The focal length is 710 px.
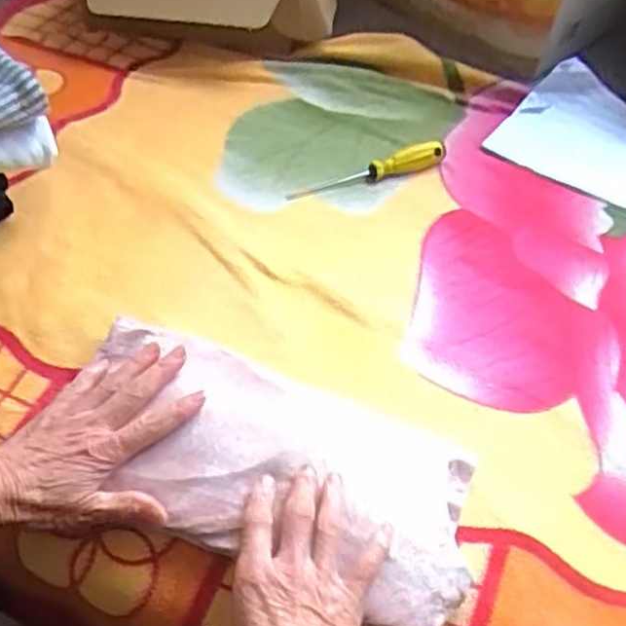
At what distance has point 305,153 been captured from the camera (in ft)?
2.588

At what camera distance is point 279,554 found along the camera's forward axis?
421mm

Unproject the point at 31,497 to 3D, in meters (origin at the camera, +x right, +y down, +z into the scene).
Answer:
(-0.186, 0.121, 0.445)

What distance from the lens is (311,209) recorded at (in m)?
0.737

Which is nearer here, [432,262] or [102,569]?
[102,569]

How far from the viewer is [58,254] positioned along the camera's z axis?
64.2 cm

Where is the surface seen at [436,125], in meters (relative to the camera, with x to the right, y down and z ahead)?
(0.134, -0.204, 0.856)

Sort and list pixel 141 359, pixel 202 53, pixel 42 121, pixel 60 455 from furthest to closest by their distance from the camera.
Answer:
pixel 202 53 > pixel 42 121 > pixel 141 359 > pixel 60 455

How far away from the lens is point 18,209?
2.224 ft

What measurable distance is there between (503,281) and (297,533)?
1.163 ft

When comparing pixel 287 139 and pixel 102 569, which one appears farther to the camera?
pixel 287 139

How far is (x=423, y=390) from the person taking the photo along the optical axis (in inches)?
23.19

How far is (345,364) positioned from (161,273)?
18.4 centimetres

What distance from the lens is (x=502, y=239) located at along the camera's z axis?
0.724m

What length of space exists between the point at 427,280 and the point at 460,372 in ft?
0.350

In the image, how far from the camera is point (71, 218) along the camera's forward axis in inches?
26.85

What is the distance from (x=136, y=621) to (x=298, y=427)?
177 mm

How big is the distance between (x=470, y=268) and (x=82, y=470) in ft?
1.341

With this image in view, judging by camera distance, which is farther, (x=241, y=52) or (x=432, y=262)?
(x=241, y=52)

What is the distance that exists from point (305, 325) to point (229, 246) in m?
0.115

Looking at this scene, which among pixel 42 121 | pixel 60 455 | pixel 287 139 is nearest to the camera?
pixel 60 455

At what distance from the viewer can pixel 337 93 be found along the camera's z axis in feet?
2.929

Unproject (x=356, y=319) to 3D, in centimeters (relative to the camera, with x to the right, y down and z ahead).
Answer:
(3.6, 0.8, 63.4)
